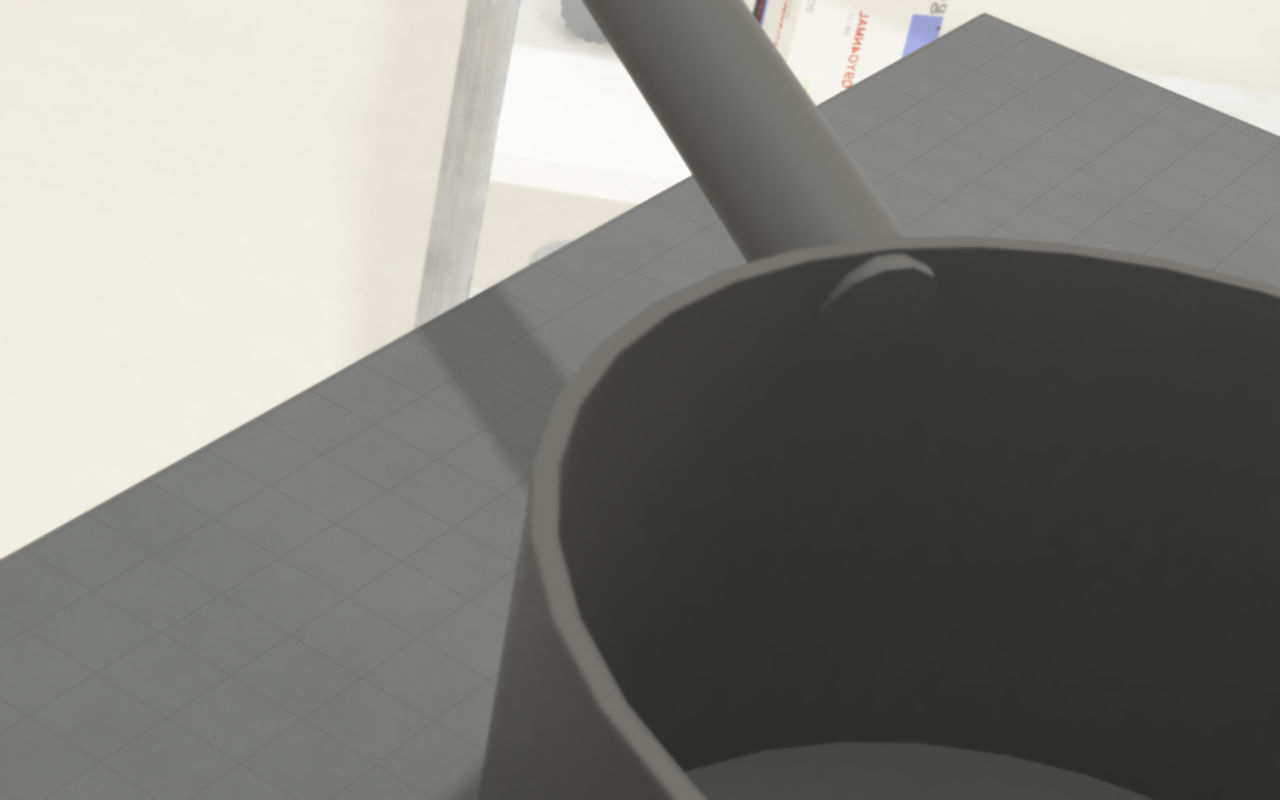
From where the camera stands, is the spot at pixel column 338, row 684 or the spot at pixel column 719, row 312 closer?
The spot at pixel column 719, row 312.

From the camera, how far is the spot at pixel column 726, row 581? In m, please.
0.380 meters.

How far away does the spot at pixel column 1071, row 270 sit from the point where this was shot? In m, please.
0.372 meters.

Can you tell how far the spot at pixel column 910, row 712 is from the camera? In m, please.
0.412 meters.

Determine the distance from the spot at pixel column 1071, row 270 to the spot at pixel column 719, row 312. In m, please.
0.059 meters.

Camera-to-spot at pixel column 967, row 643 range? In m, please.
0.406 meters.

